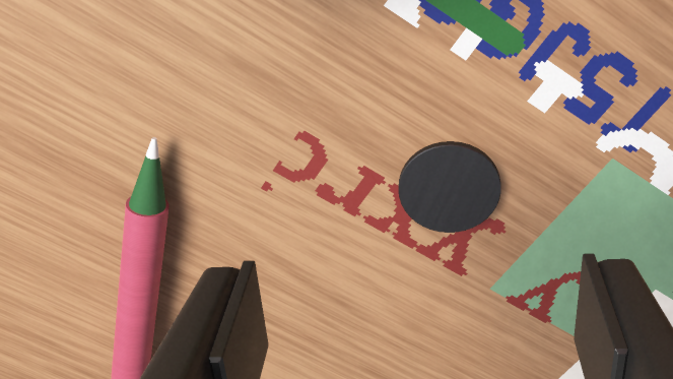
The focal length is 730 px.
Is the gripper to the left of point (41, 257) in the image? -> nope
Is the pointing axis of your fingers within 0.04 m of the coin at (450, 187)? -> yep
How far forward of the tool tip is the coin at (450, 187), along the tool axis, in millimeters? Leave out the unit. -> 58
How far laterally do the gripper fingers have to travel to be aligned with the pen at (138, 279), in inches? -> left 2.4
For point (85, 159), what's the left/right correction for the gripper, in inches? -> left 2.8
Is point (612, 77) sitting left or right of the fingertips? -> right
